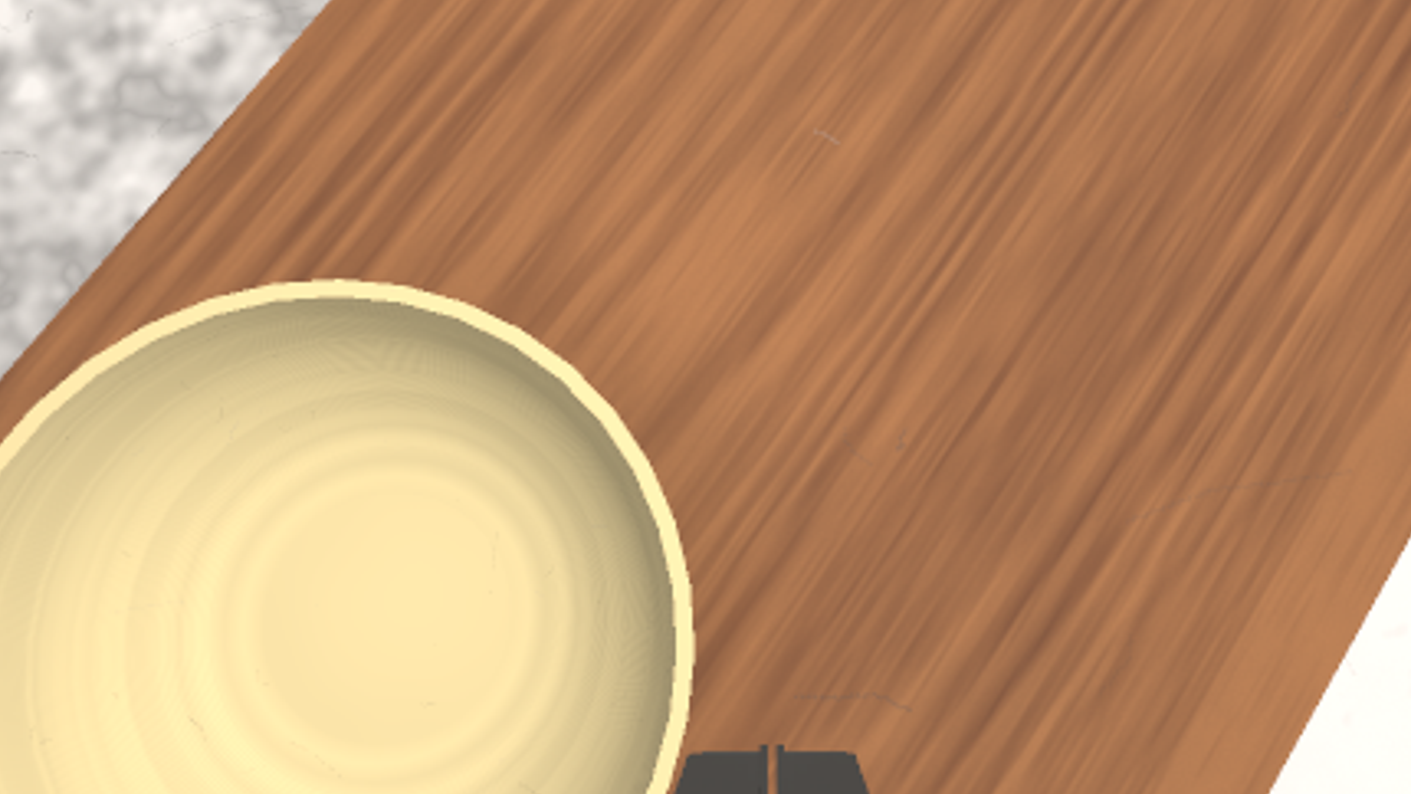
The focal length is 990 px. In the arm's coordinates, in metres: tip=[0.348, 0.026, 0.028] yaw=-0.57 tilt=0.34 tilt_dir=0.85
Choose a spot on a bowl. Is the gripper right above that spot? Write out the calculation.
Bowl: at (316, 625)
Spot straight below the gripper: (743, 583)
Offset right in the picture ≈ -0.086 m
Offset up in the picture ≈ -0.006 m
Picture right, in the arm's axes = (cos(yaw), sin(yaw)) = (cos(-0.57), sin(-0.57)) = (0.842, -0.540)
Picture up, in the arm's axes = (-sin(yaw), cos(yaw)) = (0.540, 0.842)
Move = offset right × picture right + offset up × picture up = -0.086 × (0.842, -0.540) + (-0.006) × (0.540, 0.842) = (-0.076, 0.041) m
Target = tip + move = (0.348, 0.026) + (-0.076, 0.041) = (0.272, 0.067) m
Distance to move = √((-0.076)² + 0.041²) = 0.086 m
Lined up (within 0.02 m)? 0.086 ≥ 0.02, so no
